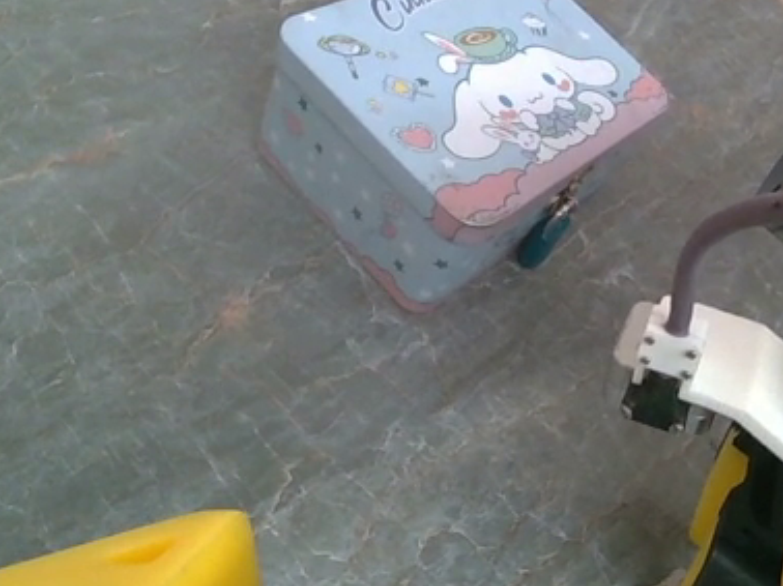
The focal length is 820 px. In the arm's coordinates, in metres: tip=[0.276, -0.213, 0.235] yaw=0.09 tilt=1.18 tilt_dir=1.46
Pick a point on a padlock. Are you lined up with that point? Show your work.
Padlock: pixel (552, 237)
Spot straight below the gripper: below the image
Offset right in the image: about 0.110 m
Offset up in the image: about 0.235 m
Image right, in the arm's axes = (cos(yaw), sin(yaw)) = (cos(0.09), sin(0.09)) = (0.996, 0.090)
Image up, in the arm's axes = (-sin(yaw), cos(yaw)) = (-0.090, 0.996)
Move = offset right * image right + offset up * image up = 0.110 * (0.996, 0.090) + 0.235 * (-0.090, 0.996) = (0.088, 0.244) m
Goal = tip + move = (0.276, -0.213) + (0.088, 0.244) = (0.364, 0.031) m
Distance to move = sqrt(0.088^2 + 0.244^2) = 0.259 m
Lined up (within 0.02 m)? 0.259 >= 0.02, so no
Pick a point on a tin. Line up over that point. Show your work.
Tin: pixel (448, 102)
Spot straight below the gripper: below the image
Offset right in the image: about 0.033 m
Offset up in the image: about 0.247 m
Image right, in the arm's axes = (cos(yaw), sin(yaw)) = (cos(0.09), sin(0.09)) = (0.996, 0.090)
Image up, in the arm's axes = (-sin(yaw), cos(yaw)) = (-0.090, 0.996)
Move = offset right * image right + offset up * image up = 0.033 * (0.996, 0.090) + 0.247 * (-0.090, 0.996) = (0.011, 0.249) m
Goal = tip + move = (0.276, -0.213) + (0.011, 0.249) = (0.287, 0.036) m
Distance to move = sqrt(0.011^2 + 0.249^2) = 0.249 m
Lined up already (within 0.02 m)? 0.249 >= 0.02, so no
